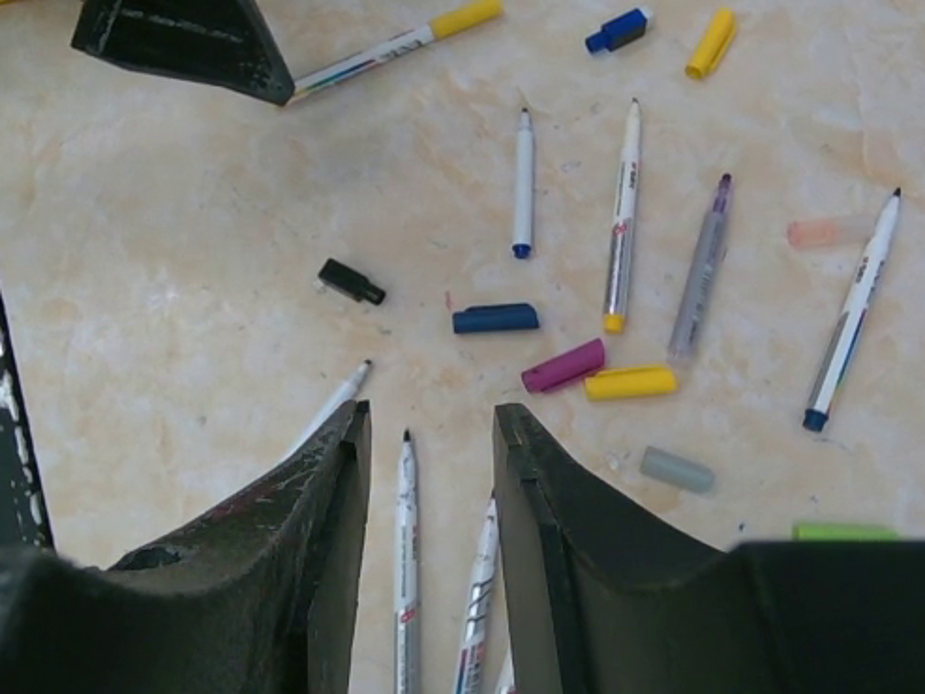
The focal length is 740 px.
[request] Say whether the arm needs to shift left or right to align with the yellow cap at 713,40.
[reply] right
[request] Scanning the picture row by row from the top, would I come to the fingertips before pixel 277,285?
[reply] no
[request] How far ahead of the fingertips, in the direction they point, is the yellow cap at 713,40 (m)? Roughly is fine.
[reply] 0.29 meters
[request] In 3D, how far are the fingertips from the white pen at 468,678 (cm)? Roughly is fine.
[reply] 21 centimeters
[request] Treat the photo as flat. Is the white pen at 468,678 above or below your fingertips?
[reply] below
